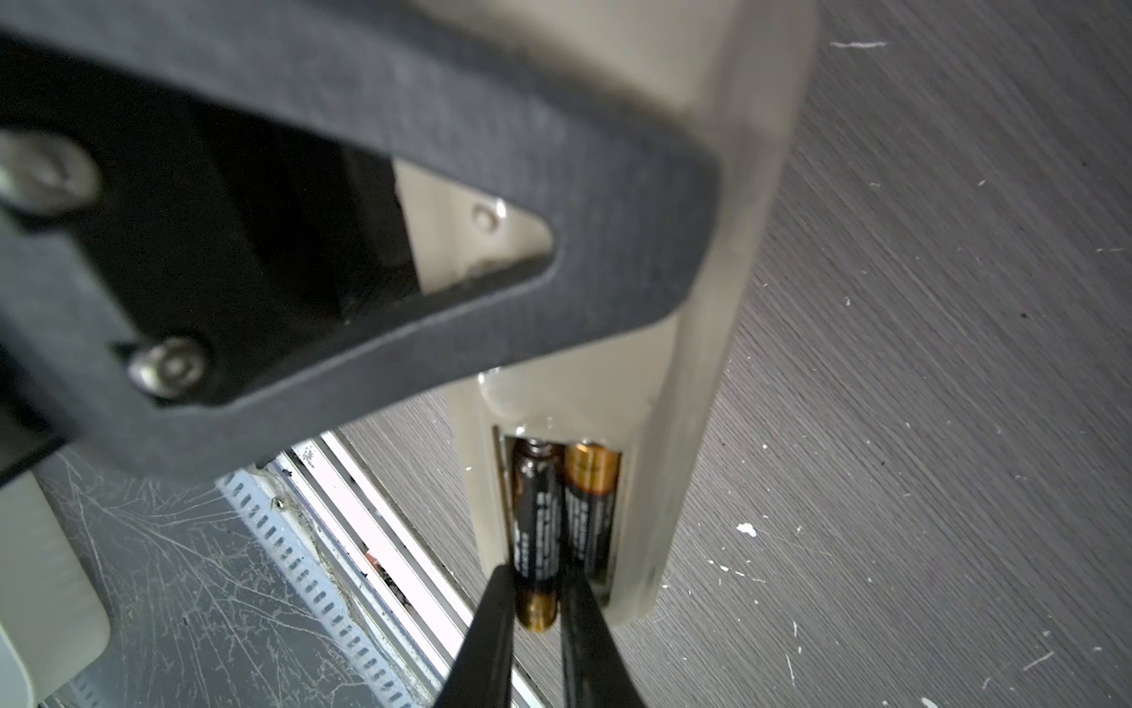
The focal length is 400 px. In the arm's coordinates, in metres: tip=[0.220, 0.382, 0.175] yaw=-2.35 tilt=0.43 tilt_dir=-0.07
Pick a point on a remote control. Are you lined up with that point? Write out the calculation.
Remote control: pixel (691, 429)
Going straight down, the gripper lands at: (535, 585)
Offset right in the picture ≈ 0.031 m
Offset up in the picture ≈ 0.043 m
Picture right, in the arm's axes = (cos(yaw), sin(yaw)) = (cos(-2.35), sin(-2.35)) = (-0.703, -0.711)
Picture up, in the arm's axes = (-sin(yaw), cos(yaw)) = (0.711, -0.703)
Move = offset right · picture right + offset up · picture up = 0.031 · (-0.703, -0.711) + 0.043 · (0.711, -0.703) = (0.009, -0.052) m
Target = tip + move = (0.220, 0.382) + (0.009, -0.052) = (0.229, 0.330) m
Length of the move = √(0.009² + (-0.052)²) = 0.053 m
Lined up (within 0.02 m)? 0.053 ≥ 0.02, so no
